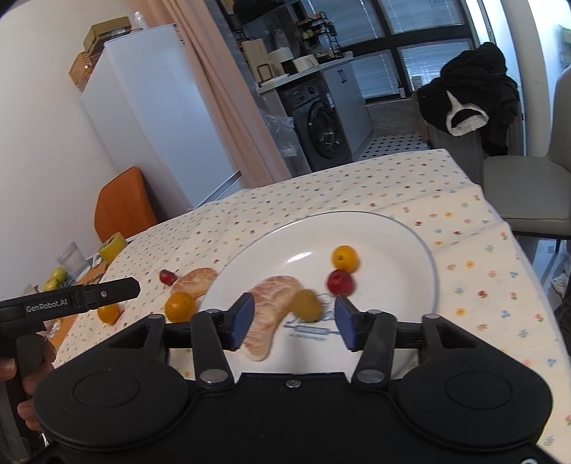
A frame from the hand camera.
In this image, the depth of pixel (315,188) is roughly 43.0cm.
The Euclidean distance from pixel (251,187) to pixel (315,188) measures 91.6cm.
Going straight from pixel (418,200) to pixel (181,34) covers 127.4cm.
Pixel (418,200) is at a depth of 28.3cm.
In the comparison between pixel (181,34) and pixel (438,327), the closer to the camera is pixel (438,327).
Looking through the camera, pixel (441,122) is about 84.2cm away.
